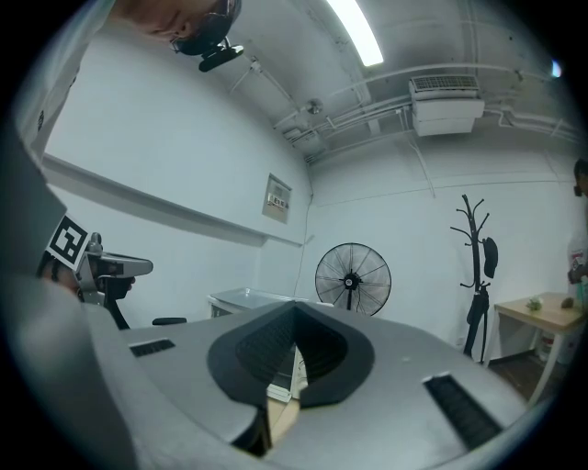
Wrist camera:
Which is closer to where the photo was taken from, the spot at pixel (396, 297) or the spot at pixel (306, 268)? spot at pixel (396, 297)
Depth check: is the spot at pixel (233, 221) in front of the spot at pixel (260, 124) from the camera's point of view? Yes.
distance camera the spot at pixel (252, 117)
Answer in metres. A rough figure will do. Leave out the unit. 1.5
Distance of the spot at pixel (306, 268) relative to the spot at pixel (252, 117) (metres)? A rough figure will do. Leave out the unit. 2.2
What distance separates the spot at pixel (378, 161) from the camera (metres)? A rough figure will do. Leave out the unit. 1.8
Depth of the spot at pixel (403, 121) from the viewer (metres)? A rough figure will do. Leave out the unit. 1.4
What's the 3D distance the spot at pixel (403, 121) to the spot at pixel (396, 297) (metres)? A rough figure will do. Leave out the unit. 2.4
